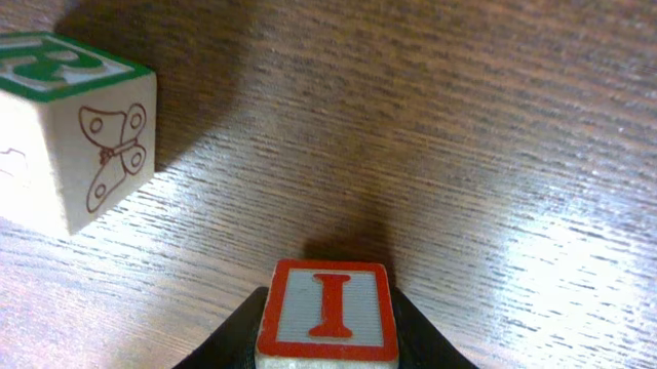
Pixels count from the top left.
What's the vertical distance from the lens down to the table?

It's 7.1cm up.

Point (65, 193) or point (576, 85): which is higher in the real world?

It's point (65, 193).

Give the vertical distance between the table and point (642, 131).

It's 0.0cm up.

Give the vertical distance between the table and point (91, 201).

It's 2.4cm up.

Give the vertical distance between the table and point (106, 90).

Its height is 1.7cm.

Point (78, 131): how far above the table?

Its height is 2.4cm.

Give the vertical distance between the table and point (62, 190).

Its height is 2.9cm.

